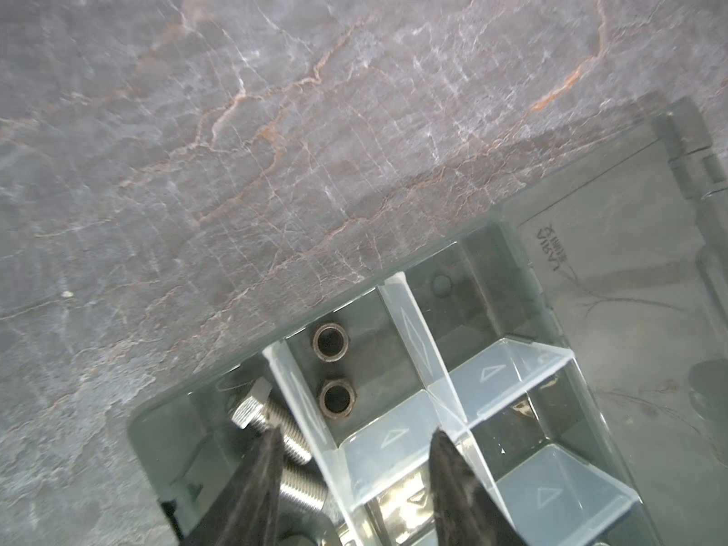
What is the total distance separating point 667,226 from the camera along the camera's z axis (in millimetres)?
229

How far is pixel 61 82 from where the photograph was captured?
0.158m

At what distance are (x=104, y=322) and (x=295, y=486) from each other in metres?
0.130

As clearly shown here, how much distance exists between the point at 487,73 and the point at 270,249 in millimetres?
180

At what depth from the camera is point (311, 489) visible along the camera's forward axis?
164 millimetres

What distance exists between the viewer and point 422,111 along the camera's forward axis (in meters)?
0.197

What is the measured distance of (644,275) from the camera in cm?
22.4

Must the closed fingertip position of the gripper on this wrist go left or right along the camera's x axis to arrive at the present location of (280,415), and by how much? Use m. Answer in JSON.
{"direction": "left", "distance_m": 0.041}

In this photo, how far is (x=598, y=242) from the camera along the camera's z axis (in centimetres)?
21.8

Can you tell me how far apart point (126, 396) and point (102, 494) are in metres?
0.047

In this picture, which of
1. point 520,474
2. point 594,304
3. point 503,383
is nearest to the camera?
point 503,383

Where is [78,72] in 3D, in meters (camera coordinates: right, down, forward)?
(-0.157, -0.103, 0.160)

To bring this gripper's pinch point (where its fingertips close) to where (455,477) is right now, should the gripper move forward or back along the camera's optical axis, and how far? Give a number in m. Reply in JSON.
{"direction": "back", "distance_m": 0.024}

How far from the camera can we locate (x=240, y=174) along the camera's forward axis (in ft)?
0.572

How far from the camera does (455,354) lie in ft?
0.629

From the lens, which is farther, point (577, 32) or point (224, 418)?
point (577, 32)

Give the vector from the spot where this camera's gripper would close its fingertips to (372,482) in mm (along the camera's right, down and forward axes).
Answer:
(7, 33, 34)

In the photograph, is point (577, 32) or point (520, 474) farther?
point (577, 32)

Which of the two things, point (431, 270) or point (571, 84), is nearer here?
point (431, 270)

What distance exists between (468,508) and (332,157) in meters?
0.170

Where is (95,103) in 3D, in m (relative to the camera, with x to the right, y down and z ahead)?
(-0.148, -0.088, 0.161)

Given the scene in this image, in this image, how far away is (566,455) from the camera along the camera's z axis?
0.615 feet

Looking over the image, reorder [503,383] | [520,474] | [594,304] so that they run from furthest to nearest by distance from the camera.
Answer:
[594,304] → [520,474] → [503,383]

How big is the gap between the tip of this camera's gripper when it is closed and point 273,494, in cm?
2.6

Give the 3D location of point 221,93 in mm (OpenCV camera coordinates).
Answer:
(-84, -98, 174)

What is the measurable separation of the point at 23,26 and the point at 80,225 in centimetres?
10.5

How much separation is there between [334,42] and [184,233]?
0.465 ft
